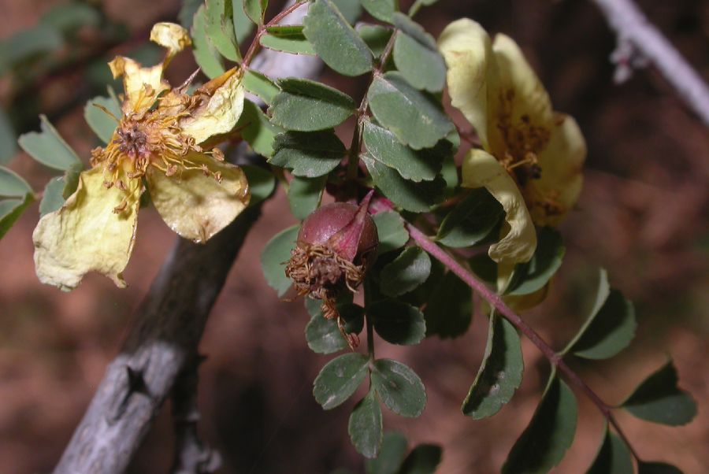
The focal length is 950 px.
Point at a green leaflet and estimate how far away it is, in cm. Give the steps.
Position in the image: (496, 371)
Edges: (481, 418), (510, 324)
Apparent span = sqrt((510 - 481)^2 + (418 - 324)^2) = 98 px
Actual span: about 1.2 cm
Distance from the camera = focal length * actual span / apparent span = 950 * 1.2 / 98 = 11.6 cm
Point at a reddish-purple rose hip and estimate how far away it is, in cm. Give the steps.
Position in the image: (334, 255)
Edges: (323, 315), (348, 203)
Apparent span = sqrt((348 - 323)^2 + (315 - 203)^2) = 115 px
Actual span: about 1.3 cm
Distance from the camera = focal length * actual span / apparent span = 950 * 1.3 / 115 = 10.7 cm
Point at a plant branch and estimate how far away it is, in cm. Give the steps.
Position in the image: (161, 335)
Edges: (92, 473), (306, 61)
Apparent span = sqrt((306 - 92)^2 + (473 - 61)^2) = 464 px
Actual span: about 6.5 cm
Distance from the camera = focal length * actual span / apparent span = 950 * 6.5 / 464 = 13.3 cm
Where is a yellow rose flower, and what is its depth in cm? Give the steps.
Position in the image: (155, 162)
Edges: (61, 287), (231, 70)
Apparent span = sqrt((231 - 61)^2 + (287 - 70)^2) = 276 px
Actual span: about 3.4 cm
Distance from the camera = focal length * actual span / apparent span = 950 * 3.4 / 276 = 11.7 cm
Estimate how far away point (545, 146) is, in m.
0.141
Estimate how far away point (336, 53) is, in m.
0.105
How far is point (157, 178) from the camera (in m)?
0.118
